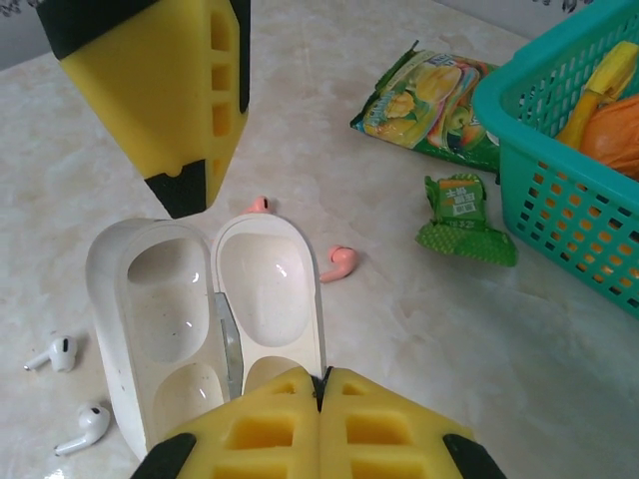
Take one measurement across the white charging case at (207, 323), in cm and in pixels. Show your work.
Actual size ≈ 4.5 cm
Opposite edges: (100, 346), (320, 299)
Size in the image = sqrt((320 - 100)^2 + (346 - 299)^2) = 225 px
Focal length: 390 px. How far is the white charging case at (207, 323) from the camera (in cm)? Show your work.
Distance from the camera = focal length * actual size / size in the image = 390 * 4.5 / 225 = 7.8 cm
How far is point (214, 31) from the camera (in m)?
0.10
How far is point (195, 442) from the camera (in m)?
0.06
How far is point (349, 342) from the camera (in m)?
0.24
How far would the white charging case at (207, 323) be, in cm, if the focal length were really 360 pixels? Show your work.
Distance from the camera = focal length * actual size / size in the image = 360 * 4.5 / 225 = 7.2 cm
